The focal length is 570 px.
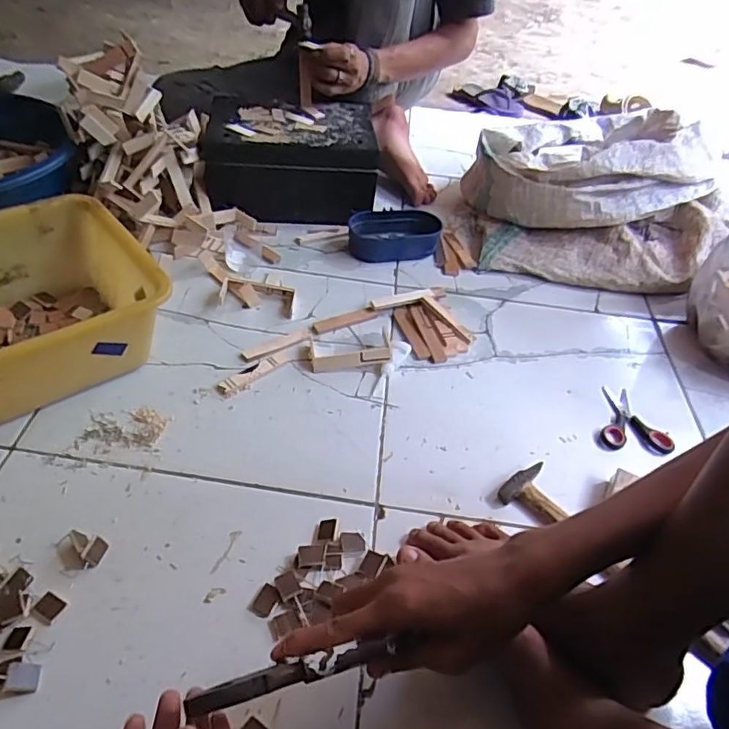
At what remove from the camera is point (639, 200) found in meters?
0.939

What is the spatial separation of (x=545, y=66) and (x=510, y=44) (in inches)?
10.11

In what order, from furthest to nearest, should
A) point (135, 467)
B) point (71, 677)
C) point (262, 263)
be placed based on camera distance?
point (262, 263)
point (135, 467)
point (71, 677)

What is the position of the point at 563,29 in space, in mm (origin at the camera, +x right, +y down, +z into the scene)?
(778, -1312, 2313)

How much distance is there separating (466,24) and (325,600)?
1020 mm

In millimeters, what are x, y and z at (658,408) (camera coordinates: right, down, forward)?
(381, 58, 755)

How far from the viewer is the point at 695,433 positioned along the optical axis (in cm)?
72.6

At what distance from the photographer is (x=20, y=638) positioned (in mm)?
452

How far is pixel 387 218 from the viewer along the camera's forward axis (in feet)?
3.096

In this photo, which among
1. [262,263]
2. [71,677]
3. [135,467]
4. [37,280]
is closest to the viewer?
[71,677]

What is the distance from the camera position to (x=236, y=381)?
0.693 meters

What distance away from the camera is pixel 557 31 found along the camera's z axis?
230.8 cm

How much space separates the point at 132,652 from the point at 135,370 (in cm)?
33.4

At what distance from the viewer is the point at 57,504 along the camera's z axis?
0.550 metres

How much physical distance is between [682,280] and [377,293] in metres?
0.473

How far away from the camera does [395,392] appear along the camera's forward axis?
0.725m

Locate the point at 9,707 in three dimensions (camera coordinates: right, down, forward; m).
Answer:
(-0.275, 0.266, 0.420)

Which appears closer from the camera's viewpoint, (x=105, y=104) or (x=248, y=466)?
(x=248, y=466)

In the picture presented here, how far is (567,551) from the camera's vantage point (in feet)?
1.251

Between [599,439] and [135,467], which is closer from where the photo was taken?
[135,467]

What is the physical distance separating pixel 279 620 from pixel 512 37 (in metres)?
2.324

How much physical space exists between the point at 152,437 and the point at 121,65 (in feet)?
1.795
